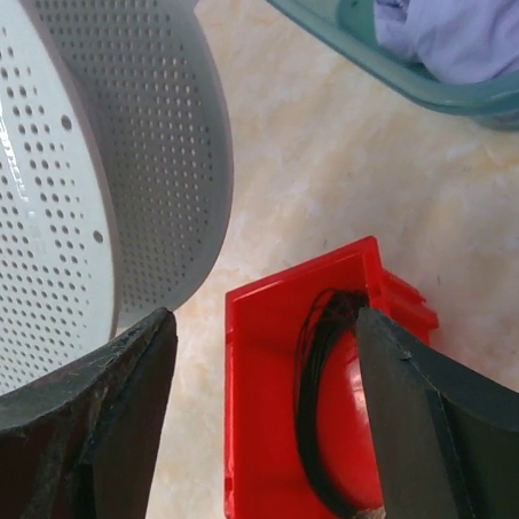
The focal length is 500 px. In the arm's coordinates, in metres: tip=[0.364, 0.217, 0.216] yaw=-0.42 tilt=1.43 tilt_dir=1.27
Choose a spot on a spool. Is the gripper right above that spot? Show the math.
Spool: pixel (25, 175)
Going straight down, the gripper lands at: (485, 417)
Offset right in the image ≈ -0.033 m
Offset up in the image ≈ 0.027 m
Image right, in the arm's axes = (cos(yaw), sin(yaw)) = (cos(-0.42), sin(-0.42)) = (0.913, -0.408)
Image up, in the arm's axes = (-sin(yaw), cos(yaw)) = (0.408, 0.913)
Move = offset right × image right + offset up × image up = -0.033 × (0.913, -0.408) + 0.027 × (0.408, 0.913) = (-0.019, 0.038) m
Goal = tip + move = (0.364, 0.217) + (-0.019, 0.038) = (0.345, 0.255) m
Length of the move = √((-0.019)² + 0.038²) = 0.042 m
Lined up (within 0.02 m)? 0.042 ≥ 0.02, so no
